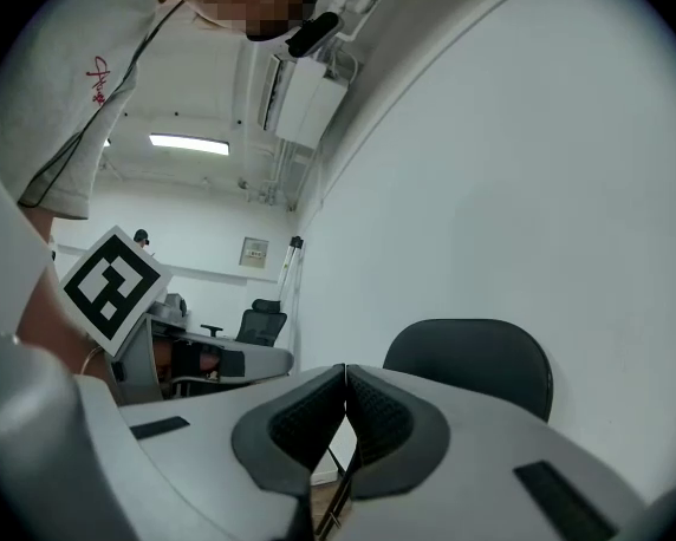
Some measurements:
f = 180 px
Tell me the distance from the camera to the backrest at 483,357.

0.28 m

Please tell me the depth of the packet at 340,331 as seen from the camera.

This photo doesn't show any packet.

